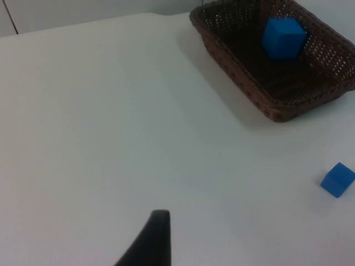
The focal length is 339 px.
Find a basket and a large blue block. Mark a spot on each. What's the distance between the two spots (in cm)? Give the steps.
Basket: at (238, 66), depth ≈ 51.9 cm
Large blue block: at (283, 37), depth ≈ 57.4 cm
Gap in the image plane ≈ 10.2 cm
Depth gap = 57.4 - 51.9 = 5.5 cm
Straight-line distance = √(gap in the image plane² + depth gap²) = √(10.2² + 5.5²) = 11.6 cm
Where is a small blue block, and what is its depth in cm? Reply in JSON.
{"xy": [338, 179], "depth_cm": 43.2}
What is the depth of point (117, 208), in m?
0.436
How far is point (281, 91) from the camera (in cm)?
56.1
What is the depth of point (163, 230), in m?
0.104
